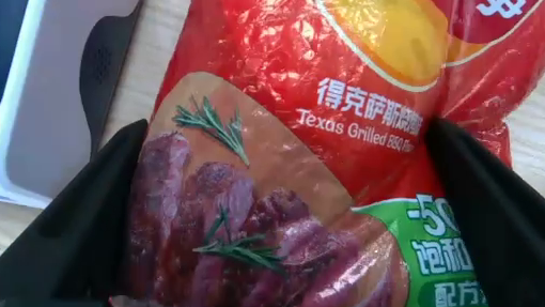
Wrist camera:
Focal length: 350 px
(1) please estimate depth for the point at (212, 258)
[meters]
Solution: 0.08
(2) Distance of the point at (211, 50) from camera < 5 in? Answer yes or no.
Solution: Yes
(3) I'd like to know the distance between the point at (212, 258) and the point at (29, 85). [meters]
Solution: 0.07
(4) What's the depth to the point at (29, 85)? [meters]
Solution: 0.09
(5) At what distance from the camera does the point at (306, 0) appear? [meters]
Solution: 0.09
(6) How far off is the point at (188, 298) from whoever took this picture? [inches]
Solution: 3
